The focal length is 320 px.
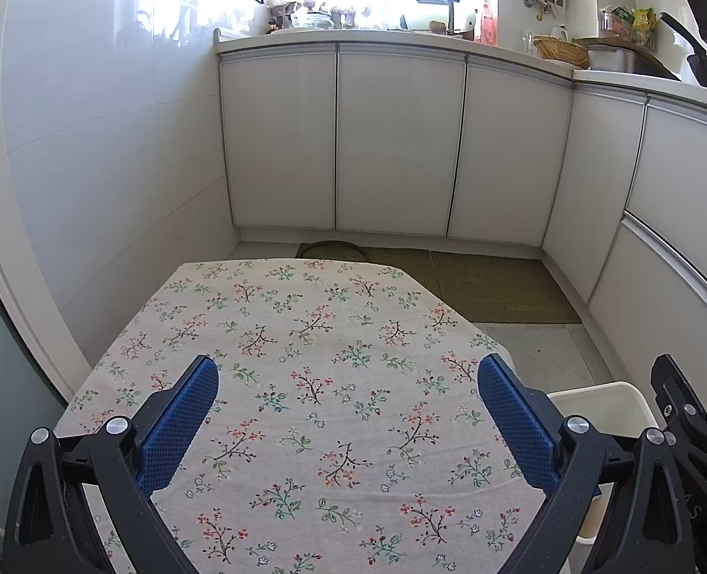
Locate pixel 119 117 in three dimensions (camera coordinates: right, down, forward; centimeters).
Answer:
(-49.2, -34.8, 46.7)

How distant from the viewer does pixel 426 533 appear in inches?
9.05

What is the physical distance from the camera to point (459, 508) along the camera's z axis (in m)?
0.249

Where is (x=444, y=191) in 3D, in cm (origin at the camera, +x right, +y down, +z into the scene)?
(30.6, -31.6, 100.5)

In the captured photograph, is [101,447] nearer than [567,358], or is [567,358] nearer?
[101,447]

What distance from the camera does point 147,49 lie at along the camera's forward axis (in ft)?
1.537

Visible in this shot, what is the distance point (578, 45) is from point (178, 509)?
4.685 ft

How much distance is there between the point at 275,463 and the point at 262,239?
1014 millimetres

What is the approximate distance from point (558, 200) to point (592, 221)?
0.225 meters

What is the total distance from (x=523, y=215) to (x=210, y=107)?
1.128 m

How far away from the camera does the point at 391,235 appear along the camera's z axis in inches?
44.86

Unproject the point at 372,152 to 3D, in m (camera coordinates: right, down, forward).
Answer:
(0.062, -0.422, 0.949)

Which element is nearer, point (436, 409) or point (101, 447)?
point (101, 447)

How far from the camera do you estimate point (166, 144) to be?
0.656 metres

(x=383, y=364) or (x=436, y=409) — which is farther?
(x=383, y=364)

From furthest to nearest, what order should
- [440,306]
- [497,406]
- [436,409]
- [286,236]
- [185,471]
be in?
[286,236], [440,306], [436,409], [185,471], [497,406]

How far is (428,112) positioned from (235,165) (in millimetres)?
666

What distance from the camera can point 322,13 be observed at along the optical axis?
0.981m

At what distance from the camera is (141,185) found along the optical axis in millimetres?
596

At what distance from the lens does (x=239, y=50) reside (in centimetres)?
76.4

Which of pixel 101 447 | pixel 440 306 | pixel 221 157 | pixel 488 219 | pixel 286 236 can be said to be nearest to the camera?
pixel 101 447

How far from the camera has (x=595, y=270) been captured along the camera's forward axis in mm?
742

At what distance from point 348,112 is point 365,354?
771mm
